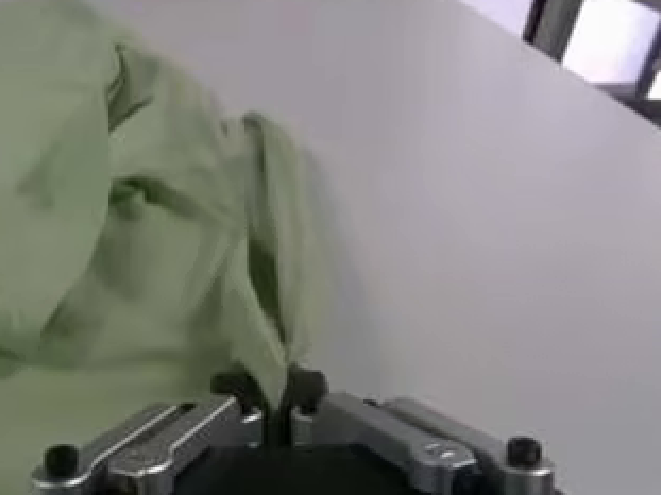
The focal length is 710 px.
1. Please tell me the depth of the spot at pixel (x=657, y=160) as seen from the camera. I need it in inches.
around 17.4 in
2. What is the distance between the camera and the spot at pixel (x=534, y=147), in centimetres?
around 43.3 cm
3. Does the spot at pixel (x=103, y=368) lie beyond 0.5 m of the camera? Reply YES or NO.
NO
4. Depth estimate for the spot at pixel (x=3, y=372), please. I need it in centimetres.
around 21.5 cm
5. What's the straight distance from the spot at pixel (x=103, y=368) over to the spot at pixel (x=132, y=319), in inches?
around 0.8 in
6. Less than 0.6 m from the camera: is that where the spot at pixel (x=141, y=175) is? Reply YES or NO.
YES
